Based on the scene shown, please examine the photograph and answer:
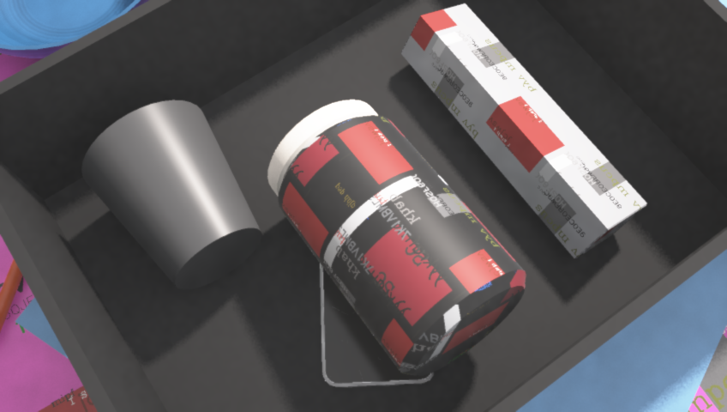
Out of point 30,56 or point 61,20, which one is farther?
point 61,20

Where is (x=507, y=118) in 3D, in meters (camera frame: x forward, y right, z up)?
(0.465, 0.093, 0.056)

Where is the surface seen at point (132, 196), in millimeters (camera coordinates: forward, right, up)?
(422, -135, 5)

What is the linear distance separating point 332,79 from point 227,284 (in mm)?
169

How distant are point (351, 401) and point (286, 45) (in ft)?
0.84

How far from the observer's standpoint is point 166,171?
0.42 metres

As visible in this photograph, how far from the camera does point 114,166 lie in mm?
425

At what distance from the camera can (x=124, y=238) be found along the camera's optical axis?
48.9 cm

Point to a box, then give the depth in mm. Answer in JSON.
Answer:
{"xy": [521, 129], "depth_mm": 461}

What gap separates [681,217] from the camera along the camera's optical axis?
49.3 cm

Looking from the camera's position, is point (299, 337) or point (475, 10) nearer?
point (299, 337)

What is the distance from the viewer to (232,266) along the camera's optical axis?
1.516 ft

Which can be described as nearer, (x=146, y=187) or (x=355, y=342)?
(x=146, y=187)

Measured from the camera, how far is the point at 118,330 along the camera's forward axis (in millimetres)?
463

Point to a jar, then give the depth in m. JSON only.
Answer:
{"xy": [393, 236], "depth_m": 0.379}

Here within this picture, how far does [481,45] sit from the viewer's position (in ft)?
1.63

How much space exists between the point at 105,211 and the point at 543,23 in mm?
349

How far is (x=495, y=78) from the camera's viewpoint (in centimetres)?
48.1

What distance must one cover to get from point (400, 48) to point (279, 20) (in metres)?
0.10
